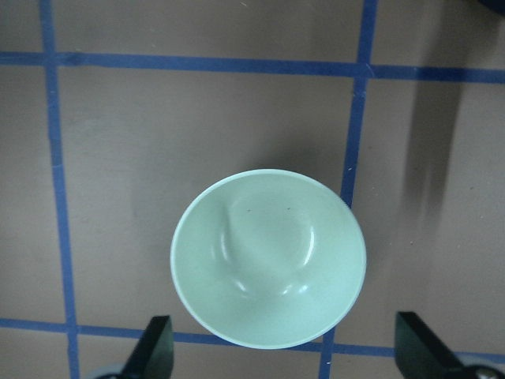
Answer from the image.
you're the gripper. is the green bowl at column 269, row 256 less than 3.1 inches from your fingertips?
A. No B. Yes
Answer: A
